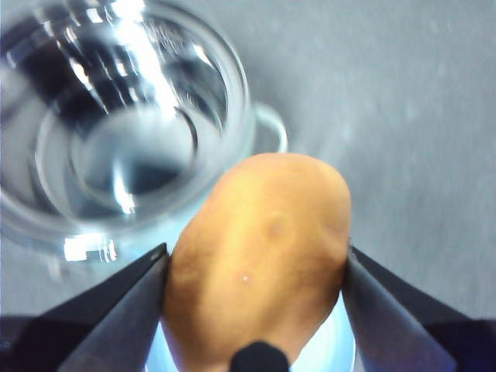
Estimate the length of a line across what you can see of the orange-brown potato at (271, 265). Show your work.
Real span: about 5.7 cm
Endpoints: (172, 255), (343, 273)
Span in pixels = sqrt((343 - 172)^2 + (273 - 255)^2) = 172 px
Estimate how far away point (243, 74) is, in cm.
28.6
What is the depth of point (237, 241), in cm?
10.3
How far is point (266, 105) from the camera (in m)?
0.437
